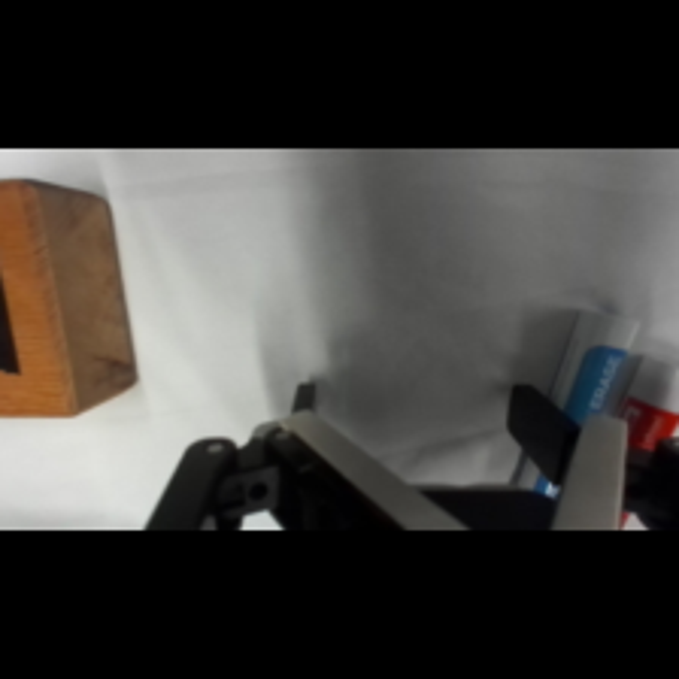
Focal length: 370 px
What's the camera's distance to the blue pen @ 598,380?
0.141 meters

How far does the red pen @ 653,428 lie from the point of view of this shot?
0.140 meters

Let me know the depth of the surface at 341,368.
0.158 meters

